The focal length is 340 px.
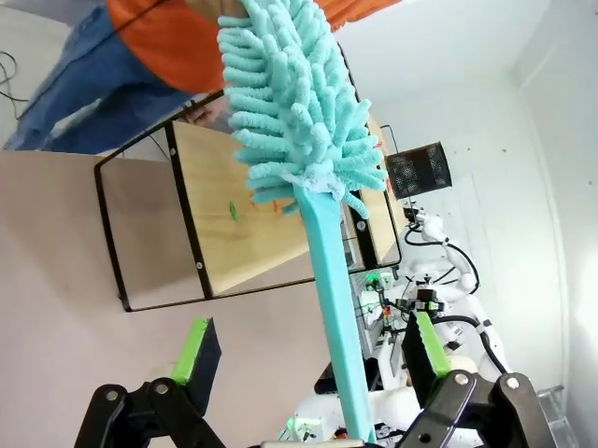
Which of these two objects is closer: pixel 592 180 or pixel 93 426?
pixel 93 426

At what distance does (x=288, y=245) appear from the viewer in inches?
21.40

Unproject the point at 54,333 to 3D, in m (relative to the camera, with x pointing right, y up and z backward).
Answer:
(-0.289, -0.108, -0.303)

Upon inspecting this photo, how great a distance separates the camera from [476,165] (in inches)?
135.81

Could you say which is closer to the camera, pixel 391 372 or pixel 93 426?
pixel 93 426

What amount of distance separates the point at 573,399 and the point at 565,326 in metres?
1.00

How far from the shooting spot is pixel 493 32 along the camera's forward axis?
2139mm

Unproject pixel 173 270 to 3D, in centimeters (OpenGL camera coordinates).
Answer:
(-21.0, -4.8, -50.6)

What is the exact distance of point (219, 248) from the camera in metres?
0.38

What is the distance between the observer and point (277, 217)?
52.7 cm

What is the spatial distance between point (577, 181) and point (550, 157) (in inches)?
22.71

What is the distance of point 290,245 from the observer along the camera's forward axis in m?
0.55

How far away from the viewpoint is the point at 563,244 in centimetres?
298.4

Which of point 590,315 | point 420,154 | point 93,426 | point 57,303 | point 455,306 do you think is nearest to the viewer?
point 93,426

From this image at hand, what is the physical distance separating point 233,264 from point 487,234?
12.391 feet

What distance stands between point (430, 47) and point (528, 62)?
1.11 metres

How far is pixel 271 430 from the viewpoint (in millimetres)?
633
